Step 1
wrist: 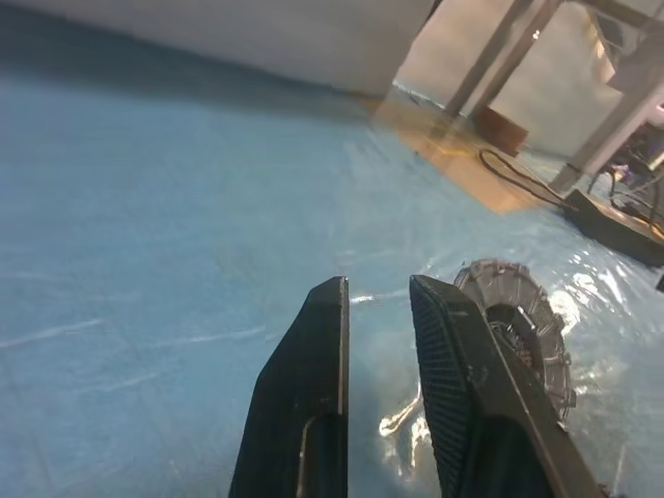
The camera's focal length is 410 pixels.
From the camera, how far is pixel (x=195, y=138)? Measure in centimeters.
33.6
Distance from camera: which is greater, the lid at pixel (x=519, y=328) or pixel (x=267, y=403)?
lid at pixel (x=519, y=328)
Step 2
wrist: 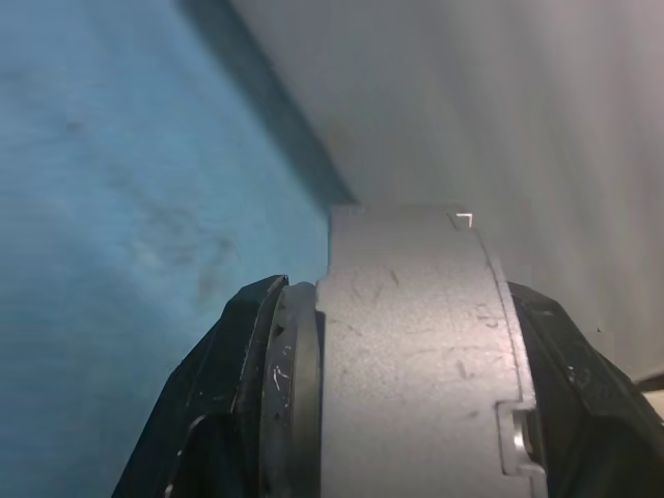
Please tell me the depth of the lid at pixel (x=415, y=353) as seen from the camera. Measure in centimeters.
6.4
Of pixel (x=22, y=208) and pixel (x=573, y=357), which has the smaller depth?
pixel (x=573, y=357)
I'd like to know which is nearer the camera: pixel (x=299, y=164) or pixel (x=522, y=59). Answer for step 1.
pixel (x=299, y=164)
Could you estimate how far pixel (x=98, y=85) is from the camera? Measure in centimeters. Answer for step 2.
21.1
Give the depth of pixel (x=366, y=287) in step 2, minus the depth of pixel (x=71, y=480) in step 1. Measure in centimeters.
-5.3
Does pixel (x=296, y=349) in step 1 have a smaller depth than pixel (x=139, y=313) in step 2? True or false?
True
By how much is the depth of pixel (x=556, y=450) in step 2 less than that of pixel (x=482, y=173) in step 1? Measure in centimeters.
64.5
